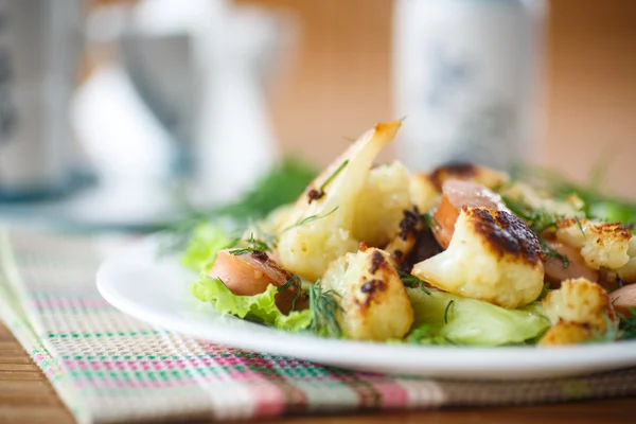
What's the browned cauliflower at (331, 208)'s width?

0.9 inches

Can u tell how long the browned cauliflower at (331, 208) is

2.3 inches

